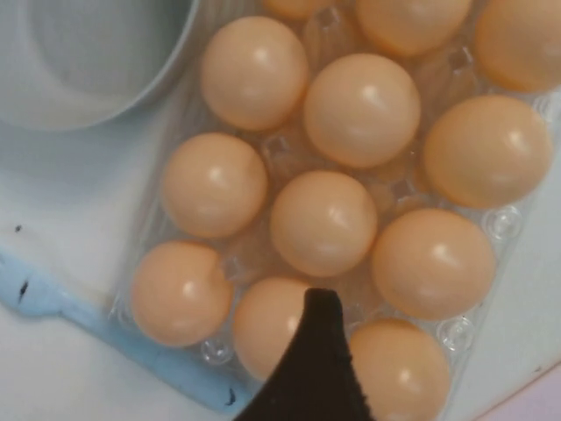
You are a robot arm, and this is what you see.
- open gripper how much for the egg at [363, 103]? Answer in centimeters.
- 4.5 cm
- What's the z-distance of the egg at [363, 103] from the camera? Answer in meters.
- 0.202 m
